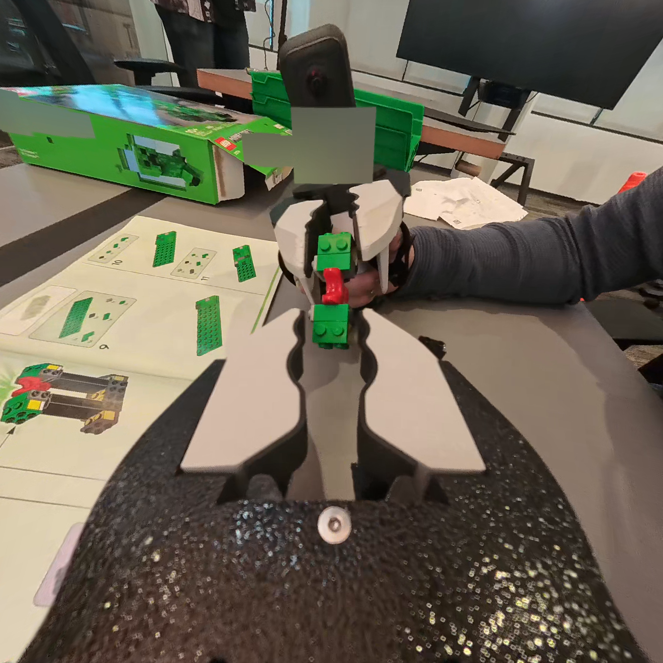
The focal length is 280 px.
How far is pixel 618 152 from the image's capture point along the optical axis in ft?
10.38

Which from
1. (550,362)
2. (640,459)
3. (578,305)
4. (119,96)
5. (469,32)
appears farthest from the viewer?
(469,32)

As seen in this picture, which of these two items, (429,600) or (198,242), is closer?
(429,600)

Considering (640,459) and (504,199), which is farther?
(504,199)

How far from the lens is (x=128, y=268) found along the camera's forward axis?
0.25 m

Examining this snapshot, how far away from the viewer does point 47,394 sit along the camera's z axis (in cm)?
14.8

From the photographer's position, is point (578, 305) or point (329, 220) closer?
point (329, 220)

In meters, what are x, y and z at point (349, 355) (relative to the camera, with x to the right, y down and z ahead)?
(0.015, 0.020, 0.227)

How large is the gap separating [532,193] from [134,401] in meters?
4.73

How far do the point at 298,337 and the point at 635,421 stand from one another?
300mm

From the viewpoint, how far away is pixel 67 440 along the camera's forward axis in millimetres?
137

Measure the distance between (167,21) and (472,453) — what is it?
1.89 meters

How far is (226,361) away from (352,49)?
4.31m

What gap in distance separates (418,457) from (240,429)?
0.04 m

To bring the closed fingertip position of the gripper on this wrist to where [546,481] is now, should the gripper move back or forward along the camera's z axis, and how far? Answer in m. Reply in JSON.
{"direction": "back", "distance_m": 0.084}

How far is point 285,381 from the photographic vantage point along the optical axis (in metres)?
0.09

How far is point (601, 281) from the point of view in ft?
0.99

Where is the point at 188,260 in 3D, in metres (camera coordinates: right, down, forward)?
(-0.143, -0.071, 0.278)

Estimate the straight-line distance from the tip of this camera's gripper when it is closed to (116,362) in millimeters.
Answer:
150

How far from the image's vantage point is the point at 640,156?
3.16 m

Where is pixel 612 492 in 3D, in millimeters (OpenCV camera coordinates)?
(184, 105, 182)

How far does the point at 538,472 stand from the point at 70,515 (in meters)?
0.18

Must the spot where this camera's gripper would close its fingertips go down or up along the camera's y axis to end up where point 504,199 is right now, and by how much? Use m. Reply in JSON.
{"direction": "up", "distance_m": 0.264}

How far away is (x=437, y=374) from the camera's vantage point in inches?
3.50

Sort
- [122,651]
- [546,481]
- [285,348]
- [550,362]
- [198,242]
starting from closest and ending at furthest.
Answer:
[122,651] < [546,481] < [285,348] < [550,362] < [198,242]

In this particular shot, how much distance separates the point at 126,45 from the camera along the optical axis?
2874 millimetres

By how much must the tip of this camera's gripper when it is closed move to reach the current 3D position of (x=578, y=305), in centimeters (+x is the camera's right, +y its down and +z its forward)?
(31.2, -2.4, 20.8)
